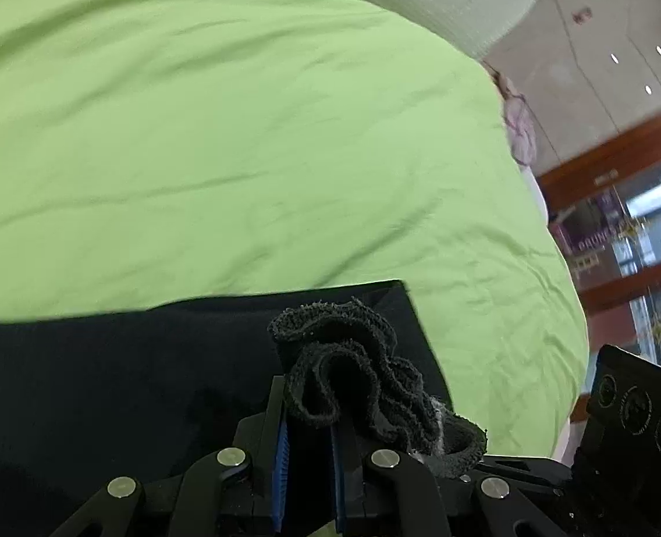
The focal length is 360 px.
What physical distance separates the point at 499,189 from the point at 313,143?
38.2cm

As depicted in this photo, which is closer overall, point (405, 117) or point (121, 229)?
point (121, 229)

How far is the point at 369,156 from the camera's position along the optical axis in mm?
333

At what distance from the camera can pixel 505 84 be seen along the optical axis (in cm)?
124.6

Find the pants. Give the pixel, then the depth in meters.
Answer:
(141,390), 0.143 meters

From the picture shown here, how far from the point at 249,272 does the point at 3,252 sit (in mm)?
142

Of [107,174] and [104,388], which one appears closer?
[104,388]

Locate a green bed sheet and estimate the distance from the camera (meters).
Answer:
(140, 137), 0.191 meters

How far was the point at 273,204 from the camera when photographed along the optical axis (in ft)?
0.788

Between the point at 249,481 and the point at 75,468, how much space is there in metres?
0.113

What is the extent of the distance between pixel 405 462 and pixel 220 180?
201 mm

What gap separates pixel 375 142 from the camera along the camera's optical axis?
1.141 feet

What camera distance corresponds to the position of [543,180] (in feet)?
6.154

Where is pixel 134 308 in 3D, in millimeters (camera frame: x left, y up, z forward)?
(96, -18, 157)

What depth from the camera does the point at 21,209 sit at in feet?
0.424

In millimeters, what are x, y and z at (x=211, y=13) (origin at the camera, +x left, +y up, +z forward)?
(104, 237, 256)

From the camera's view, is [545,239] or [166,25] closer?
[166,25]

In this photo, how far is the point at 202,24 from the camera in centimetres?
24.9

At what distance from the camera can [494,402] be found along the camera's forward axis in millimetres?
328
